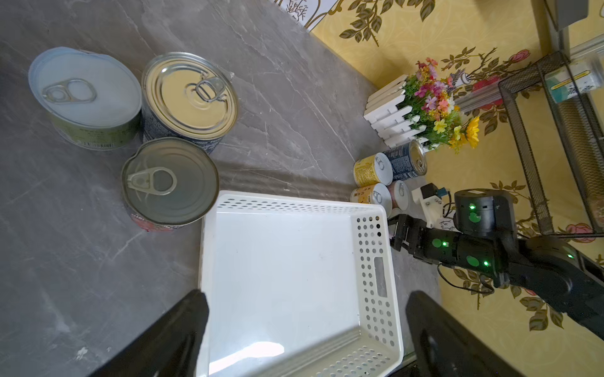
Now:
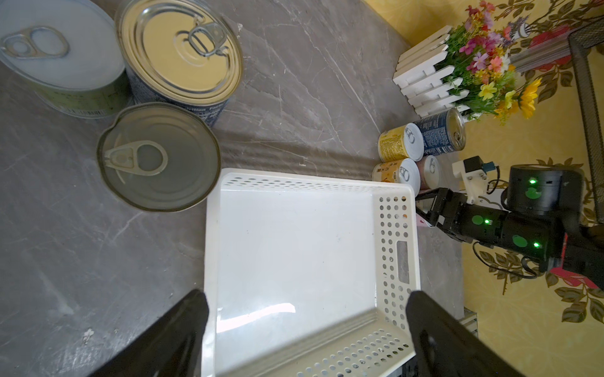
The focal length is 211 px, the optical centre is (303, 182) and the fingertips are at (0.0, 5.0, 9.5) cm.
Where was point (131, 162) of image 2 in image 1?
[148, 184]
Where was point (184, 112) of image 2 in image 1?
[191, 145]
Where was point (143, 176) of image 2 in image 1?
[157, 195]
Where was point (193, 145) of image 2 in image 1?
[197, 170]
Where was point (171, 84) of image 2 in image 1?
[181, 123]
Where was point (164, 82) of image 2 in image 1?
[176, 122]
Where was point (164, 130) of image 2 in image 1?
[175, 159]
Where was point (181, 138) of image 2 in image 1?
[188, 165]
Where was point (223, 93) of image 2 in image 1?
[222, 130]
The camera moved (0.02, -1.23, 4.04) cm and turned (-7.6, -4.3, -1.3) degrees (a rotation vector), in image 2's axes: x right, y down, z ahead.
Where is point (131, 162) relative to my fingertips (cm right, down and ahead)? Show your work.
Same point in image 1: (148, 184)
Lens distortion: small
Corrected for the turn = (148, 184) rotated by (7.6, 4.3, 1.3) degrees = (170, 153)
Disparity in x = 170 - 131 = 39 px
Pixels from centre = 170 - 303 = -133 px
Depth = (focal length * move right - pixels from centre * move ahead) / disparity = (211 * 0.02 - (-133) * 4.04) / 39 = (4.22 - (-537.32)) / 39 = 541.54 / 39 = 13.9 cm
Right of the camera = (x - centre x) * depth / focal length = (131 - 303) * 13.9 / 211 = -11.3 cm
Down from the camera = (y - centre y) * depth / focal length = (162 - 182) * 13.9 / 211 = -1.3 cm
From the fingertips = (right, down, depth) - fingertips = (-11.3, -1.3, 13.9) - (0.0, 5.0, 9.5) = (-11.3, -6.3, 4.4) cm
If I closed now, would that point be between the fingertips? no
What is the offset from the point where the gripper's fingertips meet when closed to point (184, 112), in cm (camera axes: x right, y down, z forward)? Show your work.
Same point in image 1: (191, 145)
Lens distortion: small
Corrected for the turn = (191, 145) rotated by (7.6, 4.3, 1.3) degrees = (208, 115)
Disparity in x = 208 - 184 = 24 px
Pixels from centre = 208 - 303 = -95 px
Depth = (focal length * move right - pixels from centre * move ahead) / disparity = (211 * 0.02 - (-95) * 4.04) / 24 = (4.22 - (-383.8)) / 24 = 388.02 / 24 = 16.2 cm
Right of the camera ~ -9.2 cm
Down from the camera ~ -5.1 cm
From the fingertips = (right, down, depth) - fingertips = (-9.2, -5.1, 16.2) - (0.0, 5.0, 9.5) = (-9.2, -10.1, 6.7) cm
If I closed now, would that point be between the fingertips? no
